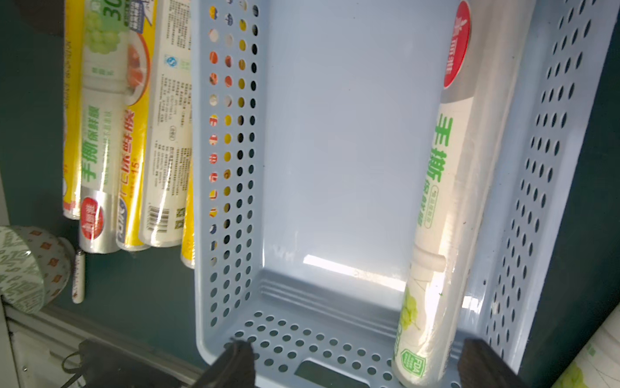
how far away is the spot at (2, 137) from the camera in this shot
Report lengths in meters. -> The spot at (2, 137) sits about 0.509 m away.
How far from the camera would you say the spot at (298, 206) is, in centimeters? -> It's about 30.1 cm away.
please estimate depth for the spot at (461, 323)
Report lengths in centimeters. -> About 25.2 cm from the camera.
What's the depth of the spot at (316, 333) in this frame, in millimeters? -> About 290 mm from the camera.
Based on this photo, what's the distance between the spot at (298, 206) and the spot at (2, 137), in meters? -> I'd say 0.503 m.
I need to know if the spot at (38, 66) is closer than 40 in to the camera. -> yes
